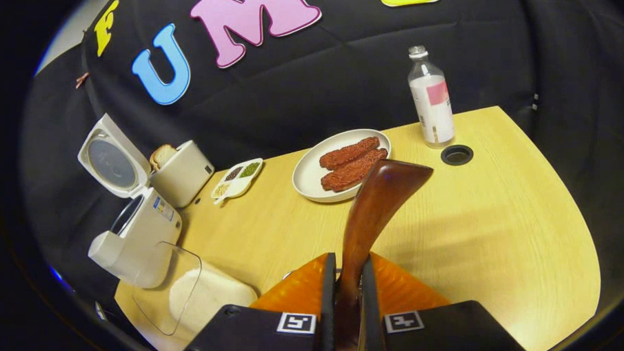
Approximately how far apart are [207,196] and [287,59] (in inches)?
20.36

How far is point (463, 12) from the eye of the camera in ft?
0.95

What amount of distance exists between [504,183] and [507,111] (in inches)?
17.99

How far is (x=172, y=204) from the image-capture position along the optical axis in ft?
2.13

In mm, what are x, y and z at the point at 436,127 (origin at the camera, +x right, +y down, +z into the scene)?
(197, -84, 303)

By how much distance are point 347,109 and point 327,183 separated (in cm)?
29.8

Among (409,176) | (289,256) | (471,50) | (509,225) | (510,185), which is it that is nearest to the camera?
(409,176)

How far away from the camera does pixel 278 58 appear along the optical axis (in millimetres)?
513

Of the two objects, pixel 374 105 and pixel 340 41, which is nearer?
pixel 340 41

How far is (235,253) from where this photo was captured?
0.37 meters

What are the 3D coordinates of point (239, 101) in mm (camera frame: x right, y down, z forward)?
(-236, -254, 635)

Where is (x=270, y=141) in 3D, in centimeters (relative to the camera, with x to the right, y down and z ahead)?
(-13.9, -12.6, 71.5)

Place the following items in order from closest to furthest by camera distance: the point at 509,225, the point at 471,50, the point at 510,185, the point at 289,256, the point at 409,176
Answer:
the point at 409,176
the point at 509,225
the point at 510,185
the point at 289,256
the point at 471,50

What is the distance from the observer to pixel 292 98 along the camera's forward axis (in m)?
0.59

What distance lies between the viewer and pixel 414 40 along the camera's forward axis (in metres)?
0.39

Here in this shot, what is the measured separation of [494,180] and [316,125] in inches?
19.92

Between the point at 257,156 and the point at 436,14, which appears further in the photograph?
the point at 257,156

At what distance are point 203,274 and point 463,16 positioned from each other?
0.74m

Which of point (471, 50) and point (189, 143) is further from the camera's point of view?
point (189, 143)

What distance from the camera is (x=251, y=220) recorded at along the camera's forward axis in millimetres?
433

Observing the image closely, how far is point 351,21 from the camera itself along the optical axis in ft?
1.31

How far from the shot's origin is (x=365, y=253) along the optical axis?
4.42 inches
